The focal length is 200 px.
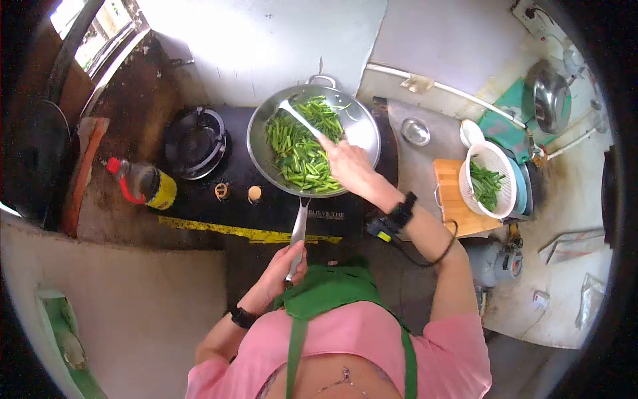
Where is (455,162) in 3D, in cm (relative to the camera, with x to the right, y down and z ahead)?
(55.3, -13.2, 59.6)

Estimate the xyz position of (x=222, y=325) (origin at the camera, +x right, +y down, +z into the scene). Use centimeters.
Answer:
(-16.2, 24.8, 31.8)

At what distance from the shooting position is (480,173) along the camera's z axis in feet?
1.605

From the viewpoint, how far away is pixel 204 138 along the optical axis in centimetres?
58.1

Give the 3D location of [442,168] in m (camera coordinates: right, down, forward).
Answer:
(0.481, -0.102, 0.599)

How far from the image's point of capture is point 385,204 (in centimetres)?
32.1

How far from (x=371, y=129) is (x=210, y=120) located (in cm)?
51.0

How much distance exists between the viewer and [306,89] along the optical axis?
0.558 meters

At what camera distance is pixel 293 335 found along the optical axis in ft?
0.697

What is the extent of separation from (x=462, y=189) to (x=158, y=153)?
1.051 m

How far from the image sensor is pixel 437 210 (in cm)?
57.6

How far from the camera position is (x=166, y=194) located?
1.598ft

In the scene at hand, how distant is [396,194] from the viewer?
0.318 meters

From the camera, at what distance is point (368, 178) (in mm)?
334

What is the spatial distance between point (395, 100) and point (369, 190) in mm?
545
